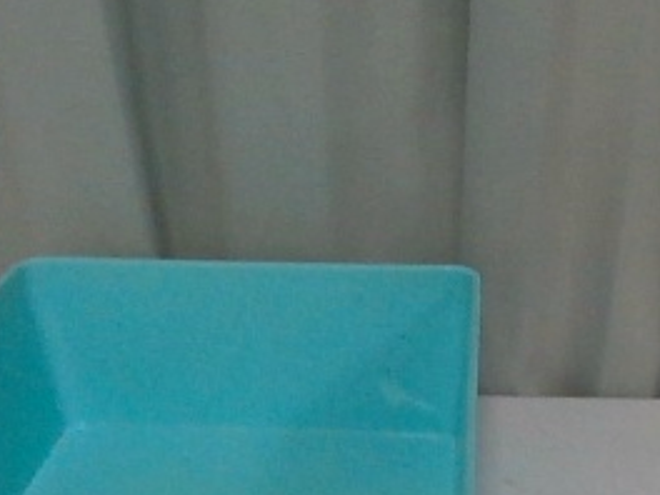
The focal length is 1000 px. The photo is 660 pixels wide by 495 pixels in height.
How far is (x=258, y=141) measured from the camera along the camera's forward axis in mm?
521

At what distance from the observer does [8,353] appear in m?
0.521

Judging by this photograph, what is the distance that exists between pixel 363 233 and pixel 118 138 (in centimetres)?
13.3

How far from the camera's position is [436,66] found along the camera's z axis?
500mm

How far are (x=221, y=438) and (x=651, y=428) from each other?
24.4cm

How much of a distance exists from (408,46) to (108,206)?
179 mm

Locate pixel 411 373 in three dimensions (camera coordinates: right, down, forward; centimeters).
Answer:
(4.4, 6.8, 53.4)

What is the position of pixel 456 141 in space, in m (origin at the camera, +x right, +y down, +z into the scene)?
(0.066, -0.054, 0.519)

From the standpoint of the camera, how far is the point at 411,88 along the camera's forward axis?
1.659 ft

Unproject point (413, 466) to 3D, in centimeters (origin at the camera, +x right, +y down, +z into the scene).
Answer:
(4.4, 11.6, 52.1)

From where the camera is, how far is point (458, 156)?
1.713 ft

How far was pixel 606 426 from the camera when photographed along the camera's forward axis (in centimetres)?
55.4

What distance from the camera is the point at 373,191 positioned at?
53.2 centimetres

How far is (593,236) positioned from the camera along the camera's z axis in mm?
530

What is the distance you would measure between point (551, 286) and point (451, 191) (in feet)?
0.259

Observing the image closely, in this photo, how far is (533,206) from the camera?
0.525 m

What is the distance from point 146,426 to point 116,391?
0.085 feet

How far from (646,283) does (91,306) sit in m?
0.300
